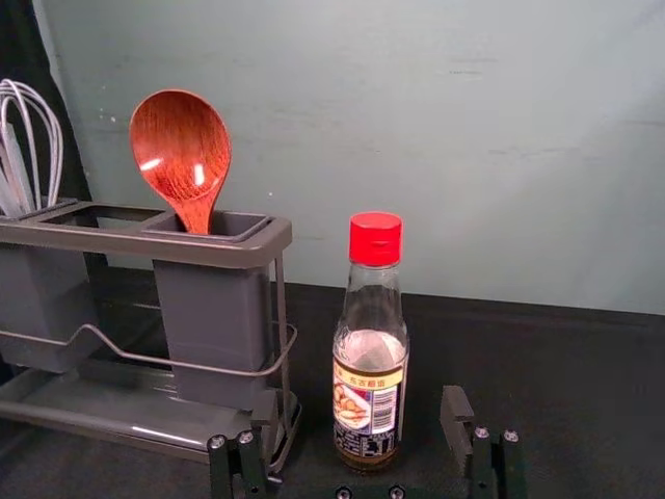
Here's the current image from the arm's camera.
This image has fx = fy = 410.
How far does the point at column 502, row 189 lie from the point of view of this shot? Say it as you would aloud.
twenty-nine inches
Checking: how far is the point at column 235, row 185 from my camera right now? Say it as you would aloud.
thirty-three inches
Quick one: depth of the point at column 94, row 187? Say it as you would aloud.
thirty-five inches
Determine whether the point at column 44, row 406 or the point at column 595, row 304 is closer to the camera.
the point at column 44, row 406
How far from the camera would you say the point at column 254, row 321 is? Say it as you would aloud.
ten inches
